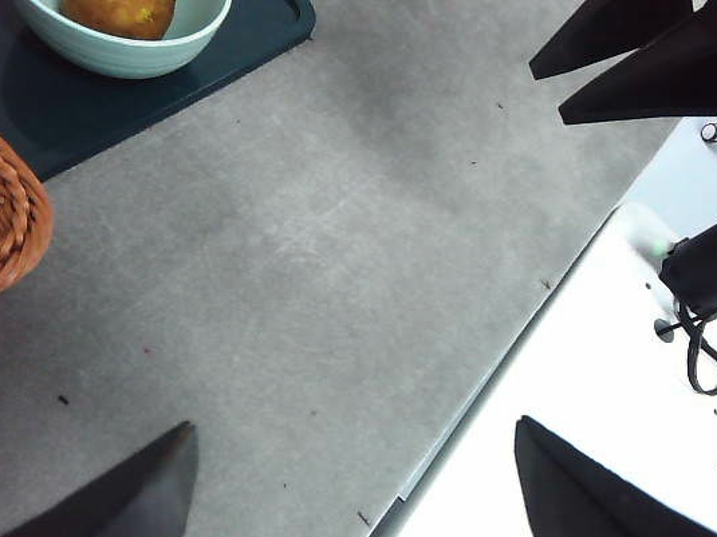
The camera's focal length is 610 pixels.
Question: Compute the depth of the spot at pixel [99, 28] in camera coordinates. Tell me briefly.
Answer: Maybe 33.9 cm.

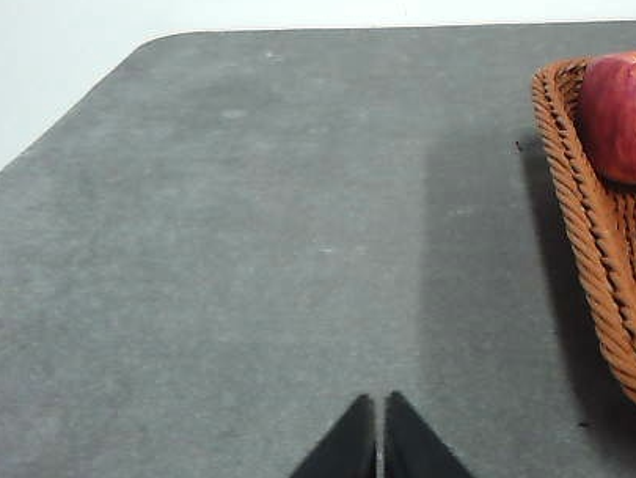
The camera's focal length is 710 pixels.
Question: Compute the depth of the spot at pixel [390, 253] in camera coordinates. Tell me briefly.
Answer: Maybe 36.8 cm.

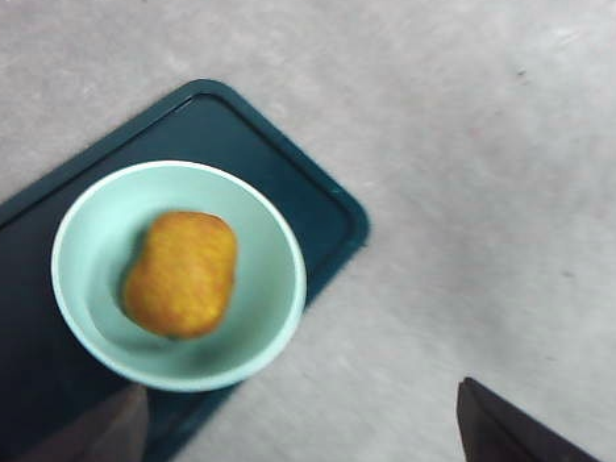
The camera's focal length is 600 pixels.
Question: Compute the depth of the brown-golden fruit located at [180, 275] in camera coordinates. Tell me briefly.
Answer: Maybe 30.3 cm.

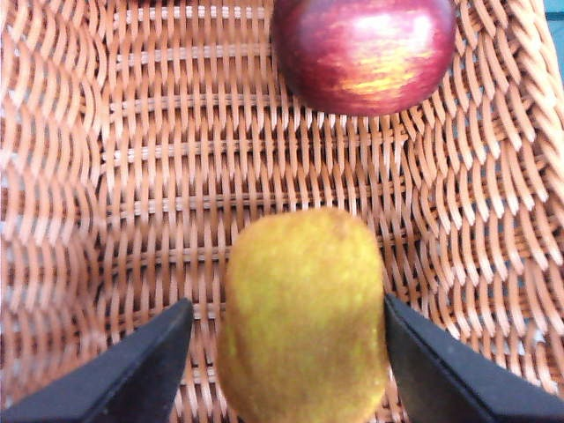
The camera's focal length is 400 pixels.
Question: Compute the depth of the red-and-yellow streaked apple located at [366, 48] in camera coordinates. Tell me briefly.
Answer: Maybe 13.0 cm.

